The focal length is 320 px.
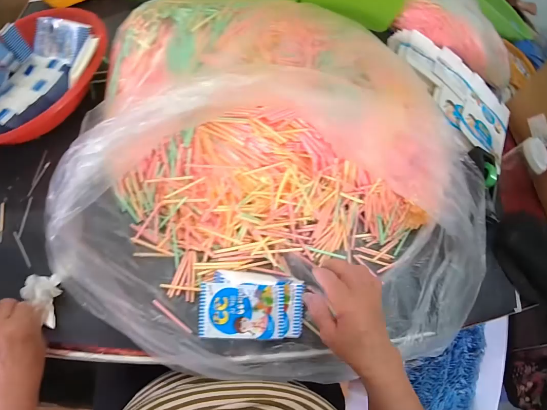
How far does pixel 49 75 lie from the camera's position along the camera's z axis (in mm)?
368

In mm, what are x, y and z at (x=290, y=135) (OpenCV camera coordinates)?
(25, -96, 432)

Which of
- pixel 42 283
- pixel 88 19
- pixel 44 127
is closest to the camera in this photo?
pixel 42 283

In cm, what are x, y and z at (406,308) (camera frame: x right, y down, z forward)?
(20.7, 15.0, 43.7)

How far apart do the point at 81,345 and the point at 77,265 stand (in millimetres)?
116

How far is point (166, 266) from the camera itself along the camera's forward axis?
1.287ft

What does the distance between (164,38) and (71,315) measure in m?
0.399

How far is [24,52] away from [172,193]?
0.353 meters

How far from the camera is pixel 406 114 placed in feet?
1.426

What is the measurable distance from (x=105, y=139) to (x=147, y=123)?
0.046 meters

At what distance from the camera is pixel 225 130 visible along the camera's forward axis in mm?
415

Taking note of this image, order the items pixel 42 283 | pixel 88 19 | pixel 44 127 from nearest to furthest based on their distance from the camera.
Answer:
pixel 42 283 < pixel 44 127 < pixel 88 19

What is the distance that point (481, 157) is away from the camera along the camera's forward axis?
50.8 centimetres

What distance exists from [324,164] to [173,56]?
25.9 centimetres

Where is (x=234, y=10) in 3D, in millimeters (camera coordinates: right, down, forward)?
(-45, -295, 416)

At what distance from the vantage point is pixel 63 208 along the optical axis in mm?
269

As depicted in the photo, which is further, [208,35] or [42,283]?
[208,35]

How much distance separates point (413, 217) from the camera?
481mm

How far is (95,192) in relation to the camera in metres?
0.283

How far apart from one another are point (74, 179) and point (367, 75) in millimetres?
434

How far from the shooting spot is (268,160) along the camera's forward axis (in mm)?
436
